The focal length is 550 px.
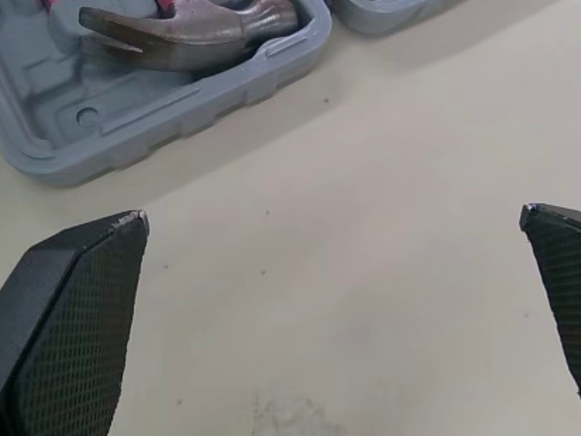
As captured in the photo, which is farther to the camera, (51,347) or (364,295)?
(364,295)

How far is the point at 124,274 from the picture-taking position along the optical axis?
0.091 metres

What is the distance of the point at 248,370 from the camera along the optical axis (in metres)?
0.174

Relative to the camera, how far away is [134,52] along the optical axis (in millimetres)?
174

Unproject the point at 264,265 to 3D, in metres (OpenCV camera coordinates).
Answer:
(-0.009, 0.015, 0.184)

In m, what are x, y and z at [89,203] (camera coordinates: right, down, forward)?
(-0.067, -0.005, 0.184)

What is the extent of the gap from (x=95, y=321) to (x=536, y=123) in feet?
0.614

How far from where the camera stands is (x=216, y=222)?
18.7 centimetres

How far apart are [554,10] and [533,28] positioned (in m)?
0.015

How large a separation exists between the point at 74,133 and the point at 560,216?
0.500 feet

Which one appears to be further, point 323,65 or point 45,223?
point 323,65

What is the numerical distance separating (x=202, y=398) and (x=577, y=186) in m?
0.151

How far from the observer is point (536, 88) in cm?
21.6

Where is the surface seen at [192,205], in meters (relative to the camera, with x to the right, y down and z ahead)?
(-0.033, -0.004, 0.188)

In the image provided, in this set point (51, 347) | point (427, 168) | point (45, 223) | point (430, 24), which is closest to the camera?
point (51, 347)

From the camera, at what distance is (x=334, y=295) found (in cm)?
18.4

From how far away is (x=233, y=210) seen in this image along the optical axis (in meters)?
0.189

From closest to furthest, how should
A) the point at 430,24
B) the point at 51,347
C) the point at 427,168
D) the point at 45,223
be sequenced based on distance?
the point at 51,347 < the point at 45,223 < the point at 427,168 < the point at 430,24

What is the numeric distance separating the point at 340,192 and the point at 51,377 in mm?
140

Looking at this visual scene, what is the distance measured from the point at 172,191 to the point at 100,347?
0.114 m

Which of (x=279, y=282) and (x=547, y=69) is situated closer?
(x=279, y=282)

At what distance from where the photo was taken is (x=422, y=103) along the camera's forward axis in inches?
8.24

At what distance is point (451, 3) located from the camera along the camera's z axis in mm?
226
